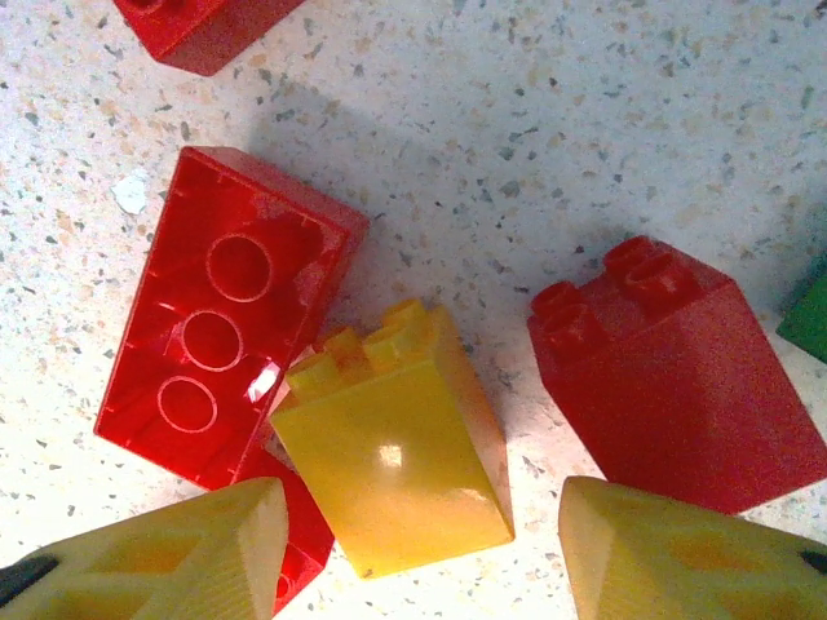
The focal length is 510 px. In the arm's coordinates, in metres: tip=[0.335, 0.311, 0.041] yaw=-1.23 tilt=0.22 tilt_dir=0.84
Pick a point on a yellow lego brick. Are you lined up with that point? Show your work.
Yellow lego brick: pixel (385, 423)
Spot straight below the gripper: (422, 502)
Offset right in the image ≈ -0.005 m
Offset up in the image ≈ 0.018 m
Image right, in the arm's axes = (cos(yaw), sin(yaw)) = (cos(-1.23), sin(-1.23)) = (0.334, -0.942)
Image up, in the arm's axes = (-sin(yaw), cos(yaw)) = (0.942, 0.334)
Move = offset right × image right + offset up × image up = -0.005 × (0.334, -0.942) + 0.018 × (0.942, 0.334) = (0.015, 0.011) m
New position = tip + move = (0.335, 0.311) + (0.015, 0.011) = (0.350, 0.322) m
Length of the move = √(0.015² + 0.011²) = 0.019 m
Lined up (within 0.02 m)? 0.019 < 0.02, so yes
